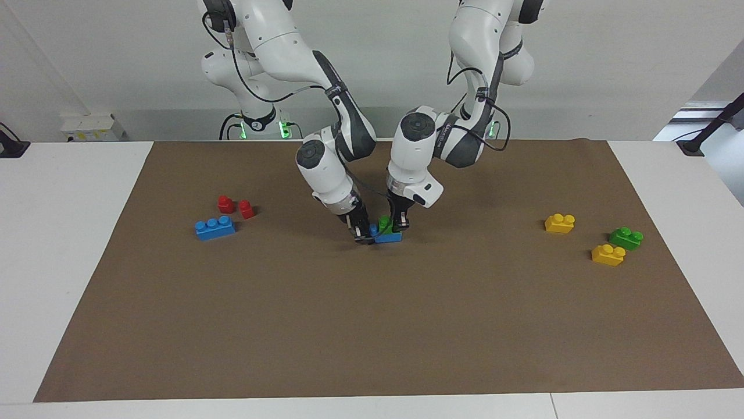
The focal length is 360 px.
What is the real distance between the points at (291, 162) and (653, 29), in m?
1.740
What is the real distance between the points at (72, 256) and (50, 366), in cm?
28.7
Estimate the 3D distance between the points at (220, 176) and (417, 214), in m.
0.634
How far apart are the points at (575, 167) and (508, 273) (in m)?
0.493
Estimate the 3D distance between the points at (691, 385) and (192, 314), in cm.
117.8
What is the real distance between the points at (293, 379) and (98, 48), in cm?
169.6
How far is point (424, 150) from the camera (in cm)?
70.6
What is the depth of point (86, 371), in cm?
79.5
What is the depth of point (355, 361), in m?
0.824
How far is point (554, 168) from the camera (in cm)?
117.8
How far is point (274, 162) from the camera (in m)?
1.176
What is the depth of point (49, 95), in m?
1.738
